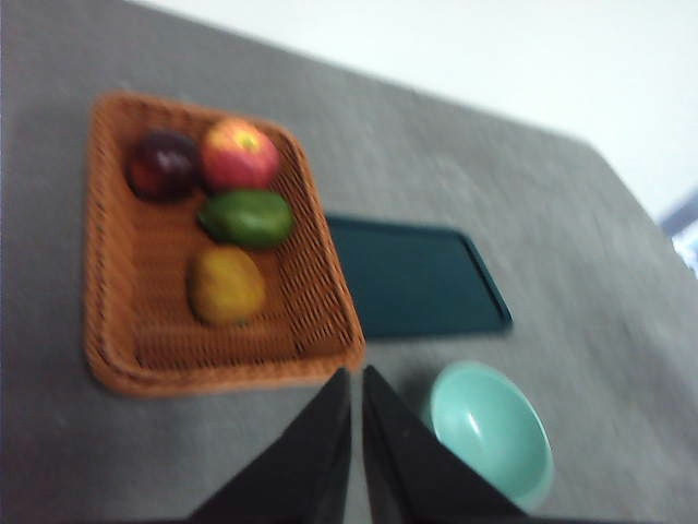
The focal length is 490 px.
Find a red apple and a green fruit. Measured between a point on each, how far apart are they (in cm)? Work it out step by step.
Red apple: at (238, 156), depth ≈ 44.5 cm
Green fruit: at (248, 216), depth ≈ 42.9 cm
Offset across the image ≈ 5.7 cm
Depth offset = 44.5 − 42.9 = 1.6 cm
Straight-line distance = √(offset across the image² + depth offset²) = √(5.7² + 1.6²) = 5.9 cm
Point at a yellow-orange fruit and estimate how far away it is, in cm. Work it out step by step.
Position in the image: (226, 284)
Edges: (227, 246), (227, 325)
Span in pixels = 325 − 246 = 79 px
Physical span ≈ 6.6 cm
Depth = focal length × physical span ÷ span in pixels = 490 × 6.6 ÷ 79 = 40.9 cm
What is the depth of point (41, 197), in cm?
41.3
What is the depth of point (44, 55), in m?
0.518
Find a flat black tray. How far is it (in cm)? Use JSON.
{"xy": [414, 278], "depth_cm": 57.2}
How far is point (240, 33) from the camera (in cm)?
73.5
